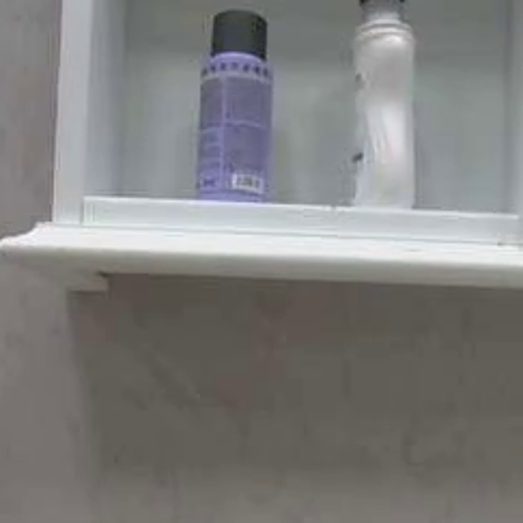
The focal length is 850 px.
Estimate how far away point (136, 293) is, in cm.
58.3
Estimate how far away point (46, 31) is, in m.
0.58
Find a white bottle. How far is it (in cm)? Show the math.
Position in the image: (386, 44)
Edge pixels: (358, 94), (412, 94)
Apparent size = 412 − 358 = 54 px
Actual size ≈ 3.3 cm
Depth = focal length × actual size ÷ apparent size = 850 × 3.3 ÷ 54 = 51.9 cm
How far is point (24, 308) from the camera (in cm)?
58.1
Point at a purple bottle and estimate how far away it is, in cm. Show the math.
Position in the image: (231, 128)
Edge pixels: (232, 198), (238, 11)
Apparent size = √((238 − 232)² + (198 − 11)²) = 187 px
Actual size ≈ 11.6 cm
Depth = focal length × actual size ÷ apparent size = 850 × 11.6 ÷ 187 = 52.7 cm
